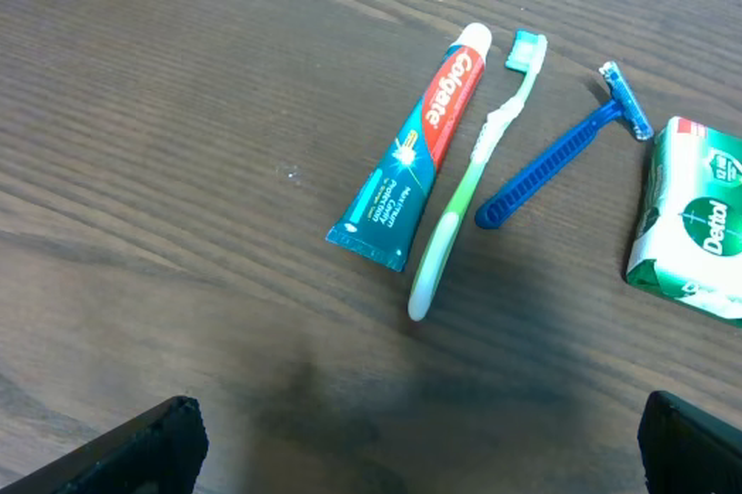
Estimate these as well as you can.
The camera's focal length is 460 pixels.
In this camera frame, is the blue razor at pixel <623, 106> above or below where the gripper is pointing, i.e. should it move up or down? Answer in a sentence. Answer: For pointing at the blue razor at pixel <623, 106>, the required shift in the wrist image is up.
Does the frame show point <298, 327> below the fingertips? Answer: No.
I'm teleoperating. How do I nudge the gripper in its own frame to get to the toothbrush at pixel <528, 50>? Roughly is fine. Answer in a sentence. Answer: To land the fingertips on the toothbrush at pixel <528, 50>, translate the gripper 66 mm right, 63 mm up and 211 mm forward.
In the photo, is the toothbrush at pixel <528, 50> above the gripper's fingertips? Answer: Yes.
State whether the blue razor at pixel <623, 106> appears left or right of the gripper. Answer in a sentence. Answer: In this image, the blue razor at pixel <623, 106> sits on the gripper's right.
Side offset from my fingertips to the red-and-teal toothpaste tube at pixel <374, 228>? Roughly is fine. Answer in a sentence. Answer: Laterally, the red-and-teal toothpaste tube at pixel <374, 228> lies away from the gripper tips by 15 mm left.
